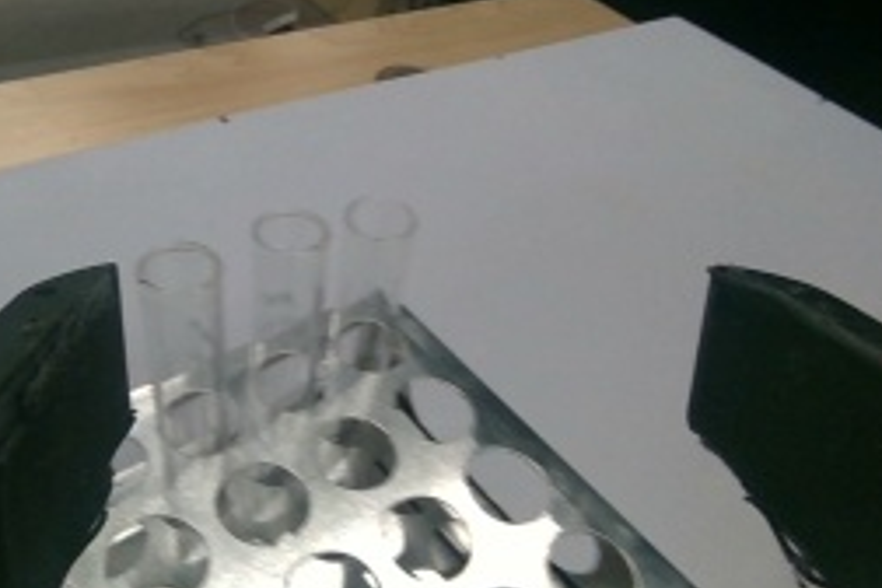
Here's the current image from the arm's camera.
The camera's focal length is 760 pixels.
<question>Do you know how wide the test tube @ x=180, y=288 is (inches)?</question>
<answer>0.6 in</answer>
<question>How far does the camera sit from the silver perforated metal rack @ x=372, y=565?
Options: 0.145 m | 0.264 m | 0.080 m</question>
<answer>0.145 m</answer>
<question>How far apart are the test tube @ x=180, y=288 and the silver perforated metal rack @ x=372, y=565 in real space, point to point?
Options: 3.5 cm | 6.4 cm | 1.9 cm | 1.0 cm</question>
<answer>6.4 cm</answer>
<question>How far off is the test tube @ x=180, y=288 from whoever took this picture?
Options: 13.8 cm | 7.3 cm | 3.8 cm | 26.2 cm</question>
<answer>13.8 cm</answer>
